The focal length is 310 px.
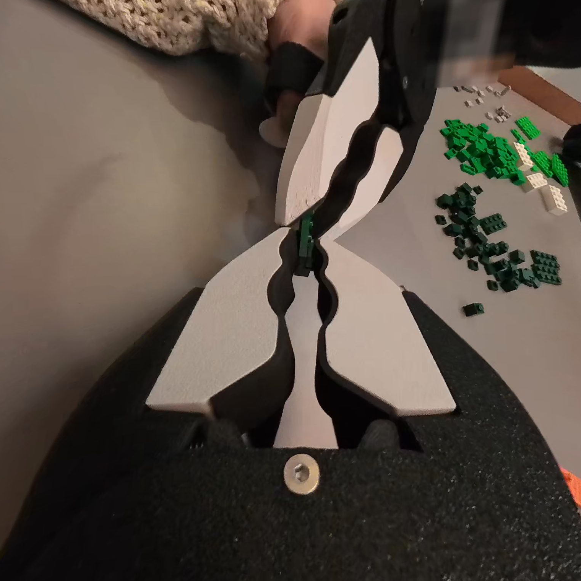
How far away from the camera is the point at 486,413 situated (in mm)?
63

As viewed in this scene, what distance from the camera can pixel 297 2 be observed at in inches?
6.37

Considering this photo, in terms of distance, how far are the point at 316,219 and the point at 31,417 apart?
5.51 inches

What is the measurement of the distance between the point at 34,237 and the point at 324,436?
16.8cm

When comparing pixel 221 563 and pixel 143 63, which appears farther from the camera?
pixel 143 63

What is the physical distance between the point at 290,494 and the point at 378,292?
0.059 metres

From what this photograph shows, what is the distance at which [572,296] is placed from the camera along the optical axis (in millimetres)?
284

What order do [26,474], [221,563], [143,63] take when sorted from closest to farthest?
[221,563] < [26,474] < [143,63]

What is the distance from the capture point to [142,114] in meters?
0.185

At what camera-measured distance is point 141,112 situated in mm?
185

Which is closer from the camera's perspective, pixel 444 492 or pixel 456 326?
pixel 444 492

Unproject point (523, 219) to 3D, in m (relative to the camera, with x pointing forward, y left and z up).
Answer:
(0.299, -0.242, 0.076)

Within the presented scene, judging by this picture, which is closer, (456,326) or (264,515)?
(264,515)

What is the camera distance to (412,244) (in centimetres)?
23.1

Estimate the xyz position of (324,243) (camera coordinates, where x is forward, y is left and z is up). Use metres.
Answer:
(0.116, -0.014, 0.019)

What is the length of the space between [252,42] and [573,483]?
13.75 inches

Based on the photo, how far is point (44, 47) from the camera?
176 mm

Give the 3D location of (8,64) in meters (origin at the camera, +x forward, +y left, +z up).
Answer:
(0.166, 0.154, 0.126)

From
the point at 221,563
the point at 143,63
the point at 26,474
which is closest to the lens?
the point at 221,563

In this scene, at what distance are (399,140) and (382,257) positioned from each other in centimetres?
8.0

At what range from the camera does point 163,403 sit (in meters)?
0.067

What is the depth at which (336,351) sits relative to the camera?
0.076m

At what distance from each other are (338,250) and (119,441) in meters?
0.082
